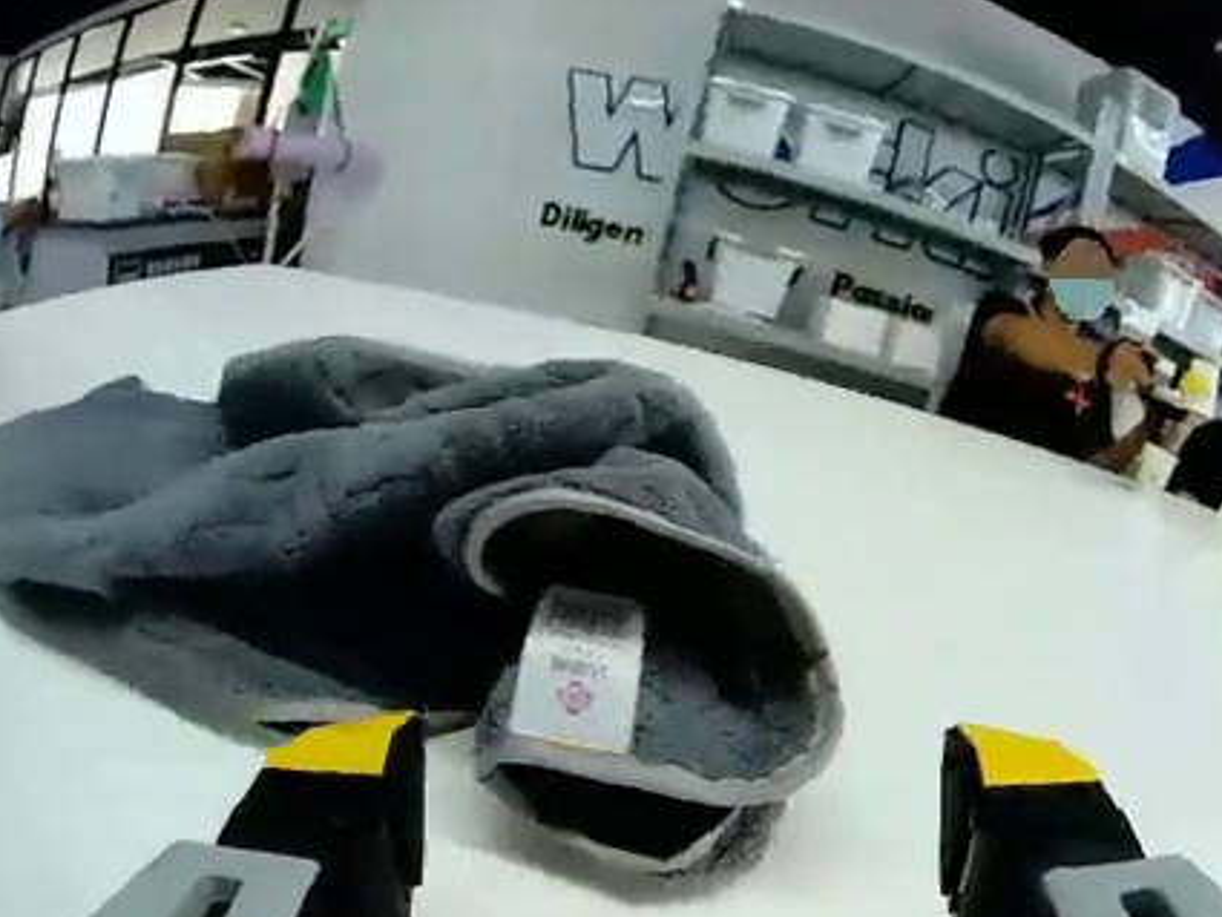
Would the NumPy slice img[:, img.shape[1] // 2:] include the part of the grey fluffy towel at [337, 538]? -> No
Relative to the grey fluffy towel at [337, 538], is the camera's pointing error a rightward one? -> Yes
